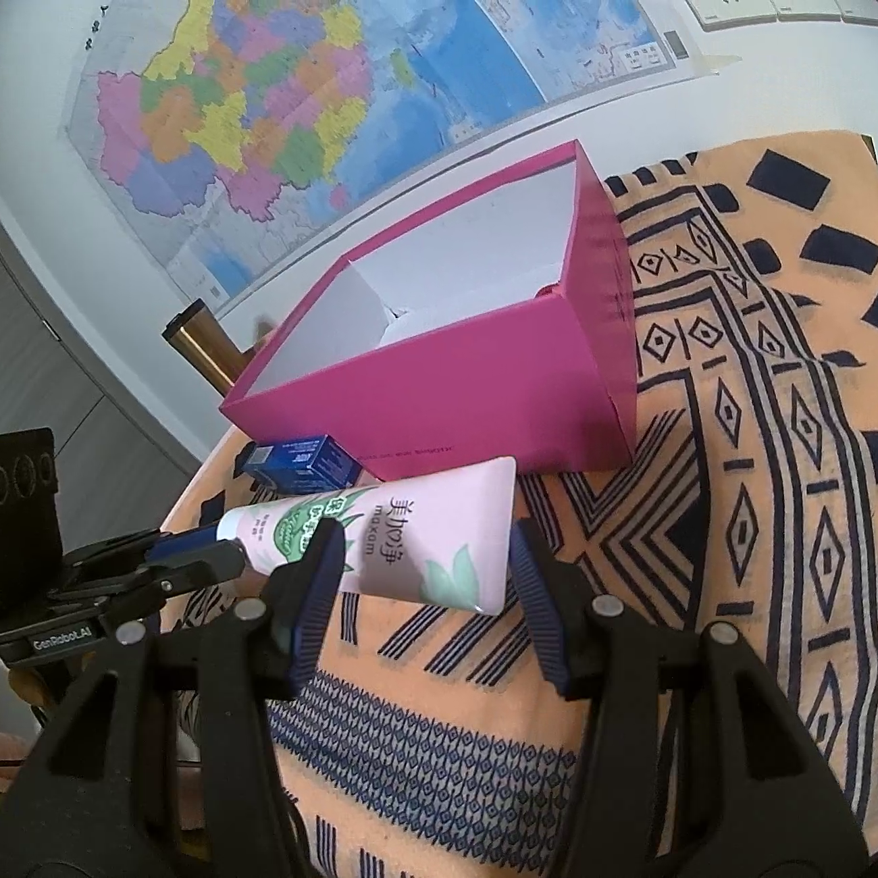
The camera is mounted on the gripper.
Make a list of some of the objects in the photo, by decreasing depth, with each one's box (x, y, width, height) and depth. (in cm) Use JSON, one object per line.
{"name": "gold tumbler", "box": [163, 299, 90, 97], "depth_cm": 52.7}
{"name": "small blue box", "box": [242, 435, 120, 60], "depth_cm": 25.9}
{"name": "pink box", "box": [221, 142, 415, 338], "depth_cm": 15.2}

